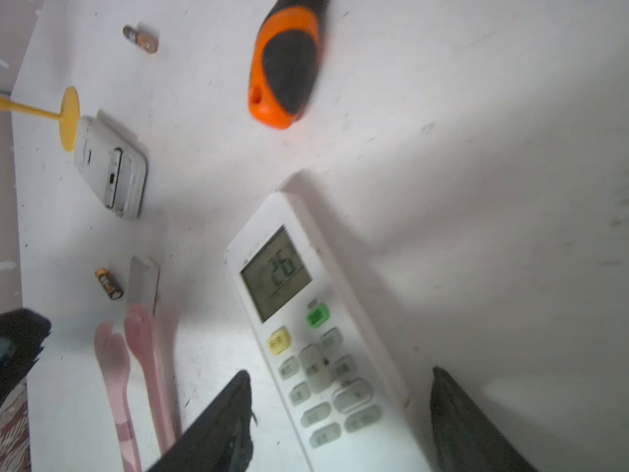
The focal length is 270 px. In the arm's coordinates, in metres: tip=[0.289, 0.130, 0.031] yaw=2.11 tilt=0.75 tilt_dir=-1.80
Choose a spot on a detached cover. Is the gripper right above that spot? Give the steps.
Detached cover: pixel (144, 281)
Going straight down, the gripper lands at: (348, 376)
Gap right in the image ≈ -0.207 m
Gap up in the image ≈ 0.016 m
Image right, in the arm's axes = (cos(yaw), sin(yaw)) = (cos(2.11), sin(2.11)) = (-0.513, 0.858)
Image up, in the arm's axes = (-sin(yaw), cos(yaw)) = (-0.858, -0.513)
Move = gap right × image right + gap up × image up = -0.207 × (-0.513, 0.858) + 0.016 × (-0.858, -0.513) = (0.092, -0.186) m
Target = tip + move = (0.289, 0.130) + (0.092, -0.186) = (0.381, -0.056) m
Distance to move = √(0.092² + (-0.186)²) = 0.208 m
Lined up (within 0.02 m)? 0.208 ≥ 0.02, so no
